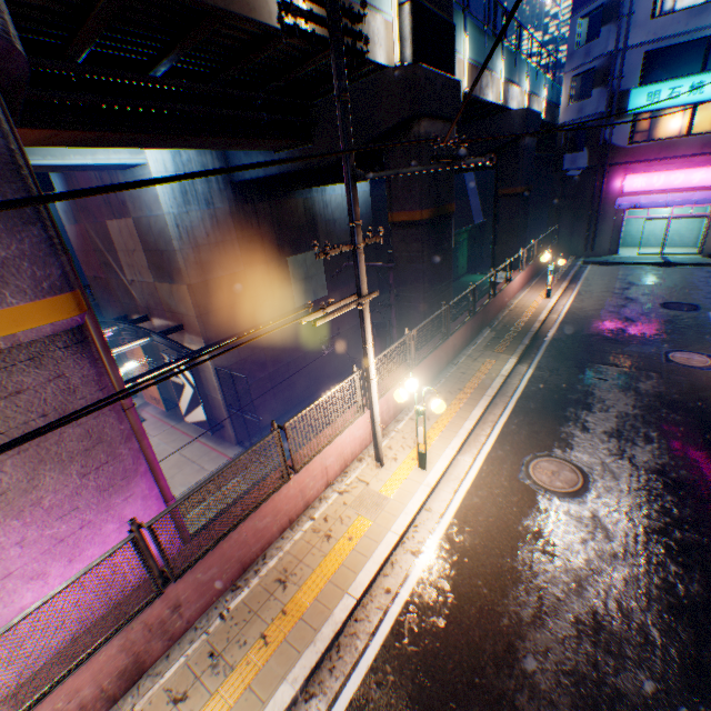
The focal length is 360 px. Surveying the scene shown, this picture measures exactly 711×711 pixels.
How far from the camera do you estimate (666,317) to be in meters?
15.0

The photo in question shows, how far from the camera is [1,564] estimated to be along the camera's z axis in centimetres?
489

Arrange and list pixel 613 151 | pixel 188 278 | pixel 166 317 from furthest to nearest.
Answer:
pixel 613 151, pixel 166 317, pixel 188 278

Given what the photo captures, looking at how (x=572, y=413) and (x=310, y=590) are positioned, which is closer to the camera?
(x=310, y=590)

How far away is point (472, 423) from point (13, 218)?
31.6ft

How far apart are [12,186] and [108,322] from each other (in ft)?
57.9

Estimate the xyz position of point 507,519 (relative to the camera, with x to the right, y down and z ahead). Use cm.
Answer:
(299, 323, 702)

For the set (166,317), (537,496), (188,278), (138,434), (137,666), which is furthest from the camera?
(166,317)

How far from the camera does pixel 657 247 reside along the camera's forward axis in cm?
2562

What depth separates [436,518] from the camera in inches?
284

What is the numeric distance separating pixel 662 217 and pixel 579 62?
1132cm

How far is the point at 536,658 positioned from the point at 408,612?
183cm

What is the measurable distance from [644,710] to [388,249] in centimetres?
3167

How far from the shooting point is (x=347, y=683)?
16.2 feet

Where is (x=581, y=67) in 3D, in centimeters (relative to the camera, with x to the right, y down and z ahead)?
(1454, -1854, 2286)

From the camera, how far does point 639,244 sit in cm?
2392

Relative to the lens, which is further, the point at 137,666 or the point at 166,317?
the point at 166,317

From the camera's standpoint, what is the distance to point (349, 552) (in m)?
6.50

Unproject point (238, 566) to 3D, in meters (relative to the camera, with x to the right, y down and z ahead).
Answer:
(-2.04, 3.66, 6.19)

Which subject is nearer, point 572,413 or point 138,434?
point 138,434

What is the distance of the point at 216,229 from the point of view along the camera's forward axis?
16.6m

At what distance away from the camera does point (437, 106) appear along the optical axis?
12047 mm

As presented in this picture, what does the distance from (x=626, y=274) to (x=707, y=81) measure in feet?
34.7
